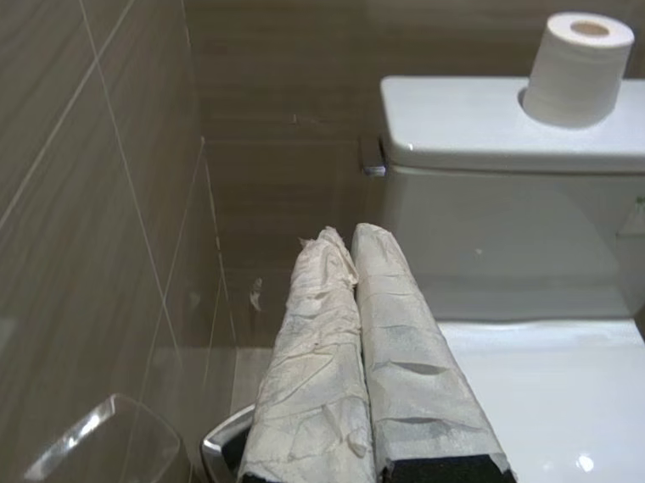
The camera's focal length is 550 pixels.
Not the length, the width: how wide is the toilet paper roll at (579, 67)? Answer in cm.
10.2
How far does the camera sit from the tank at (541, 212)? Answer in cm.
66.7
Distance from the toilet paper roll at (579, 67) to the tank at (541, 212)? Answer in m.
0.167
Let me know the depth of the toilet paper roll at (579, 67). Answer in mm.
597
